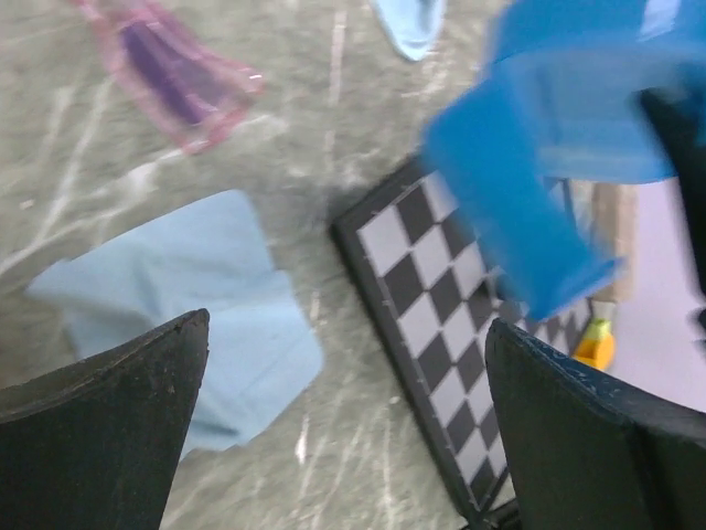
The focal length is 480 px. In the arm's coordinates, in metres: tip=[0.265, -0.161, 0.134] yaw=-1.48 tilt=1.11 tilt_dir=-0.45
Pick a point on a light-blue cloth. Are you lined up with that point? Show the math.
Light-blue cloth: at (185, 264)
Going straight down, the gripper lands at: (173, 299)
Error right in the picture ~ 0.007 m
Error up in the picture ~ 0.017 m
Picture right, in the arm's axes = (cos(yaw), sin(yaw)) = (cos(-1.48), sin(-1.48)) = (0.091, -0.996)
Picture up, in the arm's axes = (-sin(yaw), cos(yaw)) = (0.996, 0.091)
Move = error right * picture right + error up * picture up = 0.007 * (0.091, -0.996) + 0.017 * (0.996, 0.091) = (0.018, -0.005) m
Target = tip + move = (0.265, -0.161) + (0.018, -0.005) = (0.283, -0.166) m
Length of the move = sqrt(0.018**2 + (-0.005)**2) = 0.019 m
Lined up (within 0.02 m)? 0.019 < 0.02, so yes
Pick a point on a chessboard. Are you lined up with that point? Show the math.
Chessboard: at (426, 278)
Going straight down, the gripper lands at: (173, 299)
Error right in the picture ~ 0.176 m
Error up in the picture ~ 0.008 m
Picture right, in the arm's axes = (cos(yaw), sin(yaw)) = (cos(-1.48), sin(-1.48)) = (0.091, -0.996)
Picture up, in the arm's axes = (-sin(yaw), cos(yaw)) = (0.996, 0.091)
Move = error right * picture right + error up * picture up = 0.176 * (0.091, -0.996) + 0.008 * (0.996, 0.091) = (0.024, -0.175) m
Target = tip + move = (0.265, -0.161) + (0.024, -0.175) = (0.289, -0.336) m
Length of the move = sqrt(0.024**2 + (-0.175)**2) = 0.177 m
Lined up (within 0.02 m)? 0.177 >= 0.02, so no
